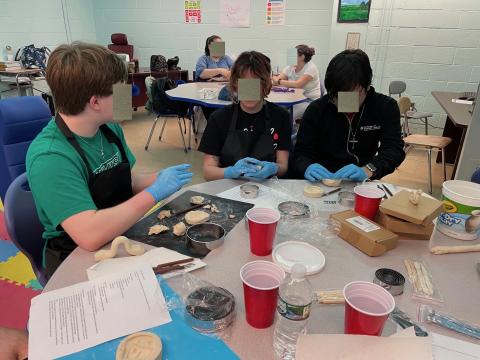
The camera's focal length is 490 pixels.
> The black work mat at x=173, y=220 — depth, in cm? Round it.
128 cm
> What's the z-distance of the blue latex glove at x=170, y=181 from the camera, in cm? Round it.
129 cm
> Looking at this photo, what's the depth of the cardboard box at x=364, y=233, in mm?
1142 mm
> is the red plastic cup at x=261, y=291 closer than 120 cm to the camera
yes
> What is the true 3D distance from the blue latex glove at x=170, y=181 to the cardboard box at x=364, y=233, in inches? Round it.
20 in
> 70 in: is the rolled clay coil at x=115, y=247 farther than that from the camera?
no
